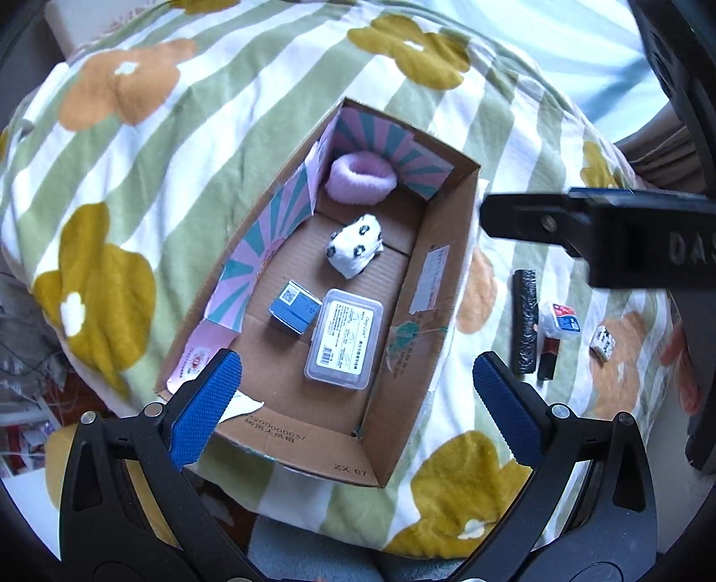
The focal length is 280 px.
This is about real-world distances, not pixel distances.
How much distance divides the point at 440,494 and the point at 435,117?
0.529 m

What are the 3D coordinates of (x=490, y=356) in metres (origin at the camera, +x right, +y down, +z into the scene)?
(0.052, 0.030, 0.098)

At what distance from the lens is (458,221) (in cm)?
26.7

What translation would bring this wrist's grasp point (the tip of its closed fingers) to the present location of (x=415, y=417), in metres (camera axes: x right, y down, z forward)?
(0.042, 0.067, 0.053)

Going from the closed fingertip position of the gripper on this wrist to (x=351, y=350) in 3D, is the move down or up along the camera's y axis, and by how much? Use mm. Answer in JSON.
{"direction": "down", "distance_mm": 33}

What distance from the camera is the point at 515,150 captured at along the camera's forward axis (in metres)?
0.392

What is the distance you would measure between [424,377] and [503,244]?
25.4 centimetres

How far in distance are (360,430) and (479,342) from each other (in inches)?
6.80

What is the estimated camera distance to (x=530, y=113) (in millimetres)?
435

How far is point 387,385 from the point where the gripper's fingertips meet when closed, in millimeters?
135

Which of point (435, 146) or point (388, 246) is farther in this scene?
point (388, 246)

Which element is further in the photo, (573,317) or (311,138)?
(573,317)

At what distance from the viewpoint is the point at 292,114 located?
333mm

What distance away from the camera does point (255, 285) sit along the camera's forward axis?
283mm

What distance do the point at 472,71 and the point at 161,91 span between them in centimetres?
58.7

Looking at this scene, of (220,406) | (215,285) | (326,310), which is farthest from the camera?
(326,310)

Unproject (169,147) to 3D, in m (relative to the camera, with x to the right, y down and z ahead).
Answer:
(-0.251, -0.174, 0.277)

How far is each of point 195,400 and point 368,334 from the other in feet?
0.672

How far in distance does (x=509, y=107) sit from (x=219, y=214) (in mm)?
534

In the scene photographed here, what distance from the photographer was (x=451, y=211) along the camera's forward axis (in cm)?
28.4

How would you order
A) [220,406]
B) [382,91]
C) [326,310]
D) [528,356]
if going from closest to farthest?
1. [220,406]
2. [326,310]
3. [528,356]
4. [382,91]

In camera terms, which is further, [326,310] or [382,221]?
[382,221]

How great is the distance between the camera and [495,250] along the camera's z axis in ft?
1.149

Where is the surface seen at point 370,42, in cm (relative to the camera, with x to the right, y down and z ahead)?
(2.5, -45.0, 38.6)

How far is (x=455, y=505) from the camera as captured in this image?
24.0 cm

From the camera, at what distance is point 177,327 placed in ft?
0.827

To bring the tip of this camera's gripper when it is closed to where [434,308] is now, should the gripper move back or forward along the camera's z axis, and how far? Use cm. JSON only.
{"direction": "forward", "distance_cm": 10.6}
